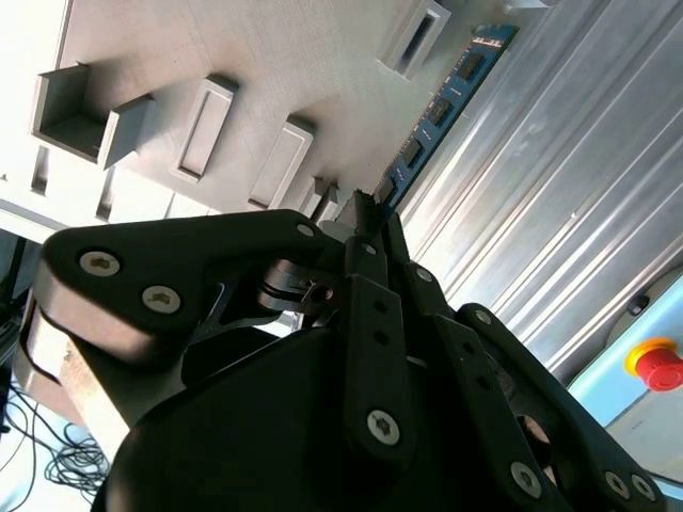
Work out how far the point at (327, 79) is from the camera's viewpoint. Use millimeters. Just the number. 230
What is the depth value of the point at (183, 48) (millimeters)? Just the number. 220
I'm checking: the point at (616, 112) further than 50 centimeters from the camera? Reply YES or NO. NO.
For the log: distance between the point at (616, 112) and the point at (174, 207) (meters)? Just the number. 0.279
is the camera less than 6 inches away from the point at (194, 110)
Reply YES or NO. NO.
